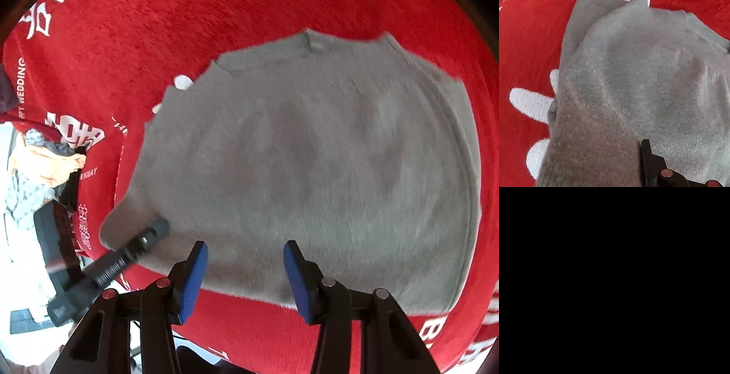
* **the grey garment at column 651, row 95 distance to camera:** 14.0 cm.
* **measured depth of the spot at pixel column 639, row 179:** 7.6 cm.
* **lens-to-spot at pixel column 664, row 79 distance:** 15.0 cm.
